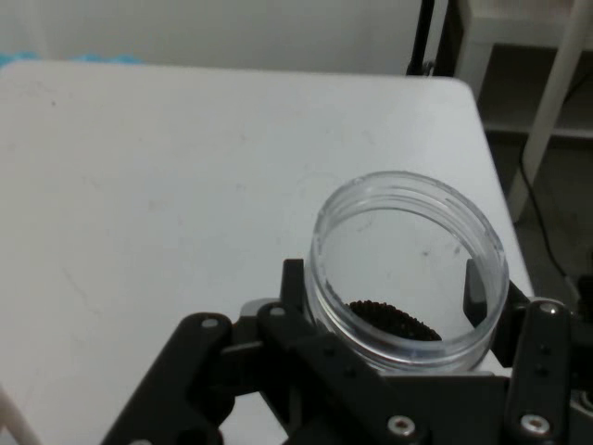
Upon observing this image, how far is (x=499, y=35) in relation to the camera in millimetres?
1061

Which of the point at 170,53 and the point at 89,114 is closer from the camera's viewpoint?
the point at 89,114

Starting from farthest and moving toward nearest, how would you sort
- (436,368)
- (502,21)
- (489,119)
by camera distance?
(489,119), (502,21), (436,368)

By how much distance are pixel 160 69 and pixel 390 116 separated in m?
0.295

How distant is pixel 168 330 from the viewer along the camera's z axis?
0.445 m

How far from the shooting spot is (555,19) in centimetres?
105.1

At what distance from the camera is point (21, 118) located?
63.7 cm

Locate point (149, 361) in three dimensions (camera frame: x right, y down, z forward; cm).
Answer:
(-11.2, 10.5, 42.6)

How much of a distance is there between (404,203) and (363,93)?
1.657 feet

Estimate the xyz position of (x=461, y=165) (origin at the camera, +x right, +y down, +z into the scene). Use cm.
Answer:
(17.3, -6.0, 59.6)

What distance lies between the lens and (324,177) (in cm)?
57.8

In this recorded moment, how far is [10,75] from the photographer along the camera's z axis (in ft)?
2.290

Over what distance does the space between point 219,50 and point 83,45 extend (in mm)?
266

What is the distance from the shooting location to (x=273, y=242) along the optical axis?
1.684 ft

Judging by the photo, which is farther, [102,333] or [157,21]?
[157,21]

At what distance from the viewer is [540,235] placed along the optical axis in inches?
50.26

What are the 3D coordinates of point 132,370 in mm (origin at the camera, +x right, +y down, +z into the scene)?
(-124, 111, 421)

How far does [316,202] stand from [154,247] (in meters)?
0.160

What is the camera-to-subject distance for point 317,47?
110.2 cm

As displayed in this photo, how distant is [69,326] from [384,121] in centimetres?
40.0

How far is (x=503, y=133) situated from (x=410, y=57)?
0.540 meters

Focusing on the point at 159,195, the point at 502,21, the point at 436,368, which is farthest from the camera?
the point at 502,21

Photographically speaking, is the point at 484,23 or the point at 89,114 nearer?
the point at 89,114
